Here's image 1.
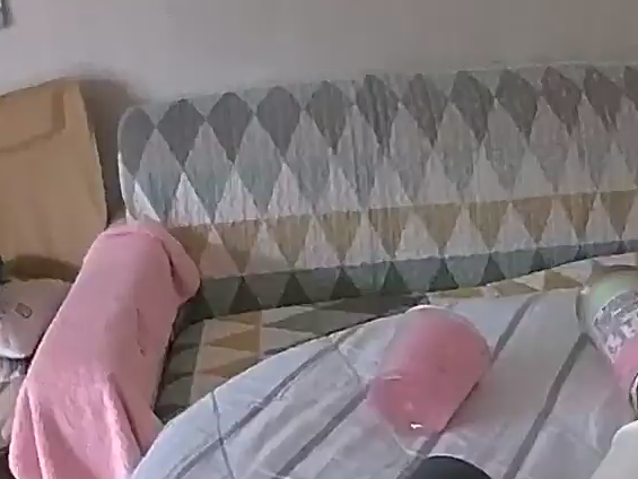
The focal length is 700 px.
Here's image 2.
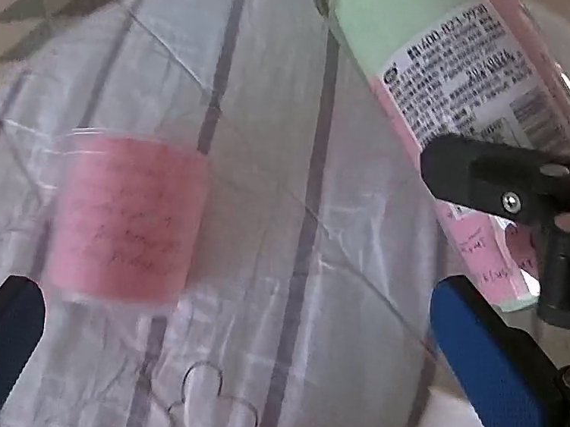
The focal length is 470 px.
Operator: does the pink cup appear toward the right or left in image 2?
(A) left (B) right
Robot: A
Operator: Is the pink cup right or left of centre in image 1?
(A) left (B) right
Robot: B
